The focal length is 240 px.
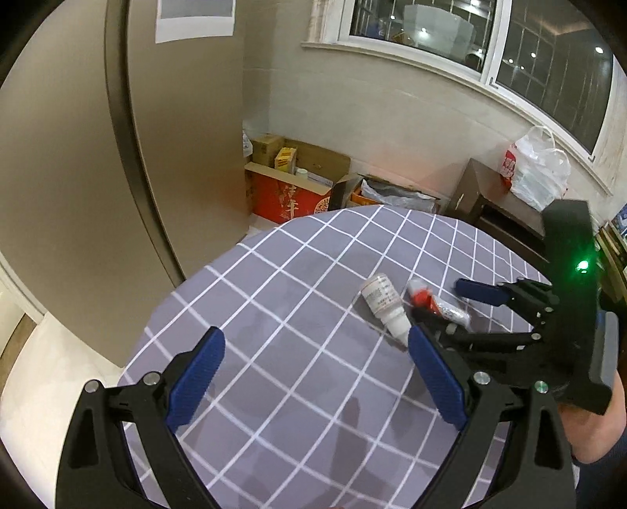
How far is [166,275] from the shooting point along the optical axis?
748 millimetres

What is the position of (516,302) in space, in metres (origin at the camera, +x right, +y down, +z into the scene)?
(0.165, 0.034, 0.144)

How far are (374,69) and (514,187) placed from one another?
2.350ft

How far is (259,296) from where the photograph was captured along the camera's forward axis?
0.603 ft

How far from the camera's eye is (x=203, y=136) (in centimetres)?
64.6

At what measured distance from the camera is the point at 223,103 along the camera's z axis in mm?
639

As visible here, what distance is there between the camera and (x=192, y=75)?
0.46 meters

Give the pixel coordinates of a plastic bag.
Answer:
(537, 172)

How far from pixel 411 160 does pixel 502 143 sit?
0.44m

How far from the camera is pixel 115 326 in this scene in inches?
22.39

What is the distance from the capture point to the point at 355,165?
1.10 metres

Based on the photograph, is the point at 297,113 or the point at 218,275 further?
the point at 297,113

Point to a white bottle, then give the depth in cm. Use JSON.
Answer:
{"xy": [385, 304], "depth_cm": 16.9}

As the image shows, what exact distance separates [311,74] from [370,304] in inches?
44.54

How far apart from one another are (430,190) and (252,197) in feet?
2.87

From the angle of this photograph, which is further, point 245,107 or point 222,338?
point 245,107

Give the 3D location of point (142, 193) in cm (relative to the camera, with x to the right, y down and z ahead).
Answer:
(-49.5, -19.5, 53.9)

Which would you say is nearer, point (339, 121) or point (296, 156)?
point (339, 121)

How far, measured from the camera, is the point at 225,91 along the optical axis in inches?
24.19

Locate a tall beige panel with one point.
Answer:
[114, 158]

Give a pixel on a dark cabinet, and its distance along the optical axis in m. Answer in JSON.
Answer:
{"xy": [493, 203], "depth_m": 0.519}
